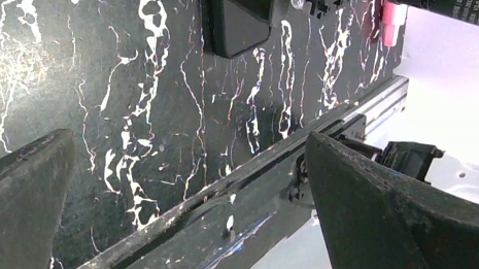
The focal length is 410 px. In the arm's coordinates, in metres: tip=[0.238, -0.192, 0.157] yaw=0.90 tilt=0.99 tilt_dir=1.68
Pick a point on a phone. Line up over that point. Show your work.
Phone: pixel (233, 30)
Spot straight below the gripper: (23, 82)
Offset right in the image ≈ 0.184 m
Offset up in the image ≈ 0.019 m
Image right, in the arm's axes = (cos(yaw), sin(yaw)) = (cos(0.90), sin(0.90)) = (0.622, 0.783)
Image up, in the arm's axes = (-sin(yaw), cos(yaw)) = (-0.783, 0.622)
Move = offset right · image right + offset up · image up = 0.184 · (0.622, 0.783) + 0.019 · (-0.783, 0.622) = (0.100, 0.156) m
Goal = tip + move = (0.238, -0.192) + (0.100, 0.156) = (0.338, -0.036) m
Length of the move = √(0.100² + 0.156²) = 0.185 m
Lined up before the move (within 0.02 m)? 0.185 ≥ 0.02, so no
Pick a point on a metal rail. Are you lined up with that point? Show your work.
Metal rail: pixel (212, 212)
Spot straight below the gripper: (23, 82)
Offset right in the image ≈ 0.185 m
Offset up in the image ≈ -0.169 m
Image right, in the arm's axes = (cos(yaw), sin(yaw)) = (cos(0.90), sin(0.90)) = (0.622, 0.783)
Image up, in the arm's axes = (-sin(yaw), cos(yaw)) = (-0.783, 0.622)
Move = offset right · image right + offset up · image up = 0.185 · (0.622, 0.783) + (-0.169) · (-0.783, 0.622) = (0.247, 0.040) m
Goal = tip + move = (0.238, -0.192) + (0.247, 0.040) = (0.485, -0.152) m
Length of the move = √(0.247² + 0.040²) = 0.250 m
Lined up (within 0.02 m)? 0.250 ≥ 0.02, so no
